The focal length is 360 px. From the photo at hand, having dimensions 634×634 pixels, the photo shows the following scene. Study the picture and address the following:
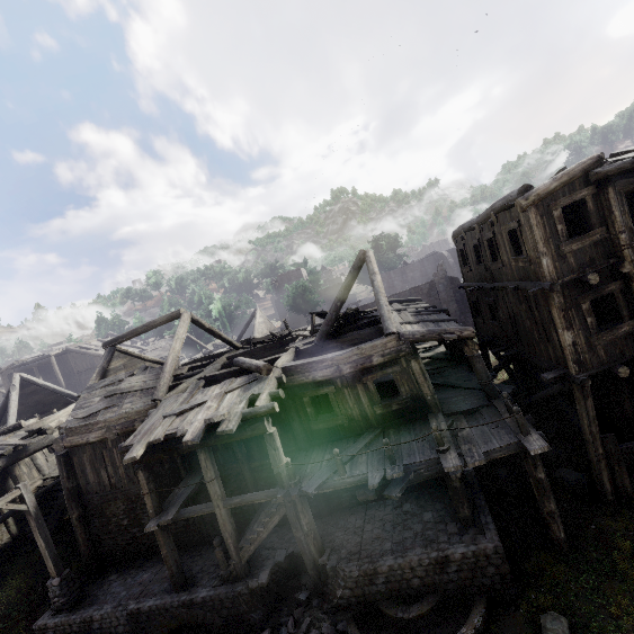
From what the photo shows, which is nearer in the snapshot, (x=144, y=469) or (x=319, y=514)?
(x=144, y=469)

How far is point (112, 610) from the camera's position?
12.2 meters

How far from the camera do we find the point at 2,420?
27.3 metres

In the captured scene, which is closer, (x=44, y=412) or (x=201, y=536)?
(x=201, y=536)

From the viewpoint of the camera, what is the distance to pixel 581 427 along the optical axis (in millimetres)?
10557

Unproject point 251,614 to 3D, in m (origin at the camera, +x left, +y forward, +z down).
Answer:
(1.96, 11.05, 9.06)

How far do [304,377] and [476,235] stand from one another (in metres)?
9.75

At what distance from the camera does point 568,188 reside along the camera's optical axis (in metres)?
10.1

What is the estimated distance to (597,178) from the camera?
31.5ft

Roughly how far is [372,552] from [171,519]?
622 centimetres

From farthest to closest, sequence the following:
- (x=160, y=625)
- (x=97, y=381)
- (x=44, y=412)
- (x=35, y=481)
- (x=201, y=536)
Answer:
(x=44, y=412)
(x=35, y=481)
(x=97, y=381)
(x=201, y=536)
(x=160, y=625)

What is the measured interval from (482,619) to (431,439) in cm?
435

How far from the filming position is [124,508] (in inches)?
579

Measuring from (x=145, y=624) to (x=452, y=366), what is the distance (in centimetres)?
1475

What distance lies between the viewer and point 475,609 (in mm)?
8954

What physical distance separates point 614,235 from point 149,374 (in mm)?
17392

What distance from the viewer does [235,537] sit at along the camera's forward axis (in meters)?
11.5

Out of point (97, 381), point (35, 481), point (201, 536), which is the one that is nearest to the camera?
point (201, 536)

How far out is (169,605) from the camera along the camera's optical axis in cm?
1161

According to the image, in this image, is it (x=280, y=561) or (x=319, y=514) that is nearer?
(x=280, y=561)

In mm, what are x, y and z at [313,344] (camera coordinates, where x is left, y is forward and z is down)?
(108, 15504, 1177)

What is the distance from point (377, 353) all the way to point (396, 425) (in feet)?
8.63

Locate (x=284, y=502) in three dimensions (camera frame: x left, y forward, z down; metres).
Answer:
(0.96, 10.94, 5.63)
